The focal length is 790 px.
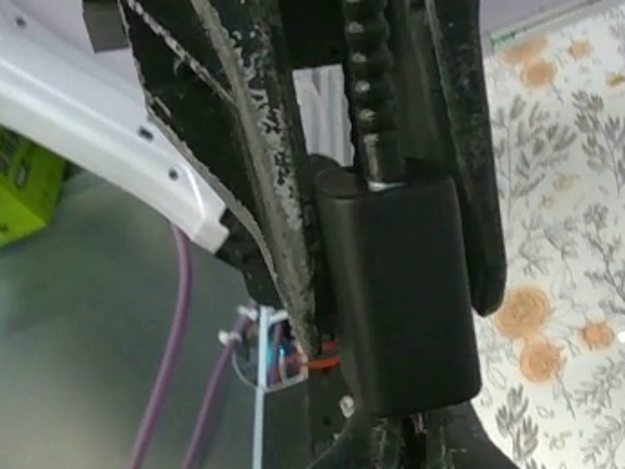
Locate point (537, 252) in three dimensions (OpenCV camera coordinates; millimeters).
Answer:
(157, 13, 530)

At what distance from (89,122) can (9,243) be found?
475mm

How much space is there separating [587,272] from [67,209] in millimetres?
568

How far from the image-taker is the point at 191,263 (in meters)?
0.70

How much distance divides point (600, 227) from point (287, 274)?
17.57 inches

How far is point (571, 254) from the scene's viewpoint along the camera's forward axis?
0.52 m

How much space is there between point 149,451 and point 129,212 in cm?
27.5

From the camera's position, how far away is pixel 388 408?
4.33 inches

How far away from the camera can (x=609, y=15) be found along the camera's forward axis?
0.63m

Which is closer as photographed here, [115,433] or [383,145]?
[383,145]

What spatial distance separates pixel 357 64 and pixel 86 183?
805 millimetres

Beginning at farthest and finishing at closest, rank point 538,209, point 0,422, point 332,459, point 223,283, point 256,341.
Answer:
point 0,422 > point 223,283 > point 256,341 > point 538,209 > point 332,459

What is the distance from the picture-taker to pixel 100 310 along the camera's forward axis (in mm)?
740

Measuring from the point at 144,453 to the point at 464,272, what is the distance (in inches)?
21.67

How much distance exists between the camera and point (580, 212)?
53.0 cm

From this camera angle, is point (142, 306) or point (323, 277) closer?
point (323, 277)

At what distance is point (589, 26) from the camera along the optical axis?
24.82 inches

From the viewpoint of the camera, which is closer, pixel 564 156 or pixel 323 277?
pixel 323 277

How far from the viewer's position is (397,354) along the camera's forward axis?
0.11 meters

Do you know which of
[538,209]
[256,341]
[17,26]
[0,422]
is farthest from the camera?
[0,422]

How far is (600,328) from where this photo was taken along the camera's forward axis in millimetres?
472

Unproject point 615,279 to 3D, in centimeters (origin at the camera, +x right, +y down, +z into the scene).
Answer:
(19.6, 2.9, 48.7)

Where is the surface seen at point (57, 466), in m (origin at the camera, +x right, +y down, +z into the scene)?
(-0.204, 0.189, 0.654)
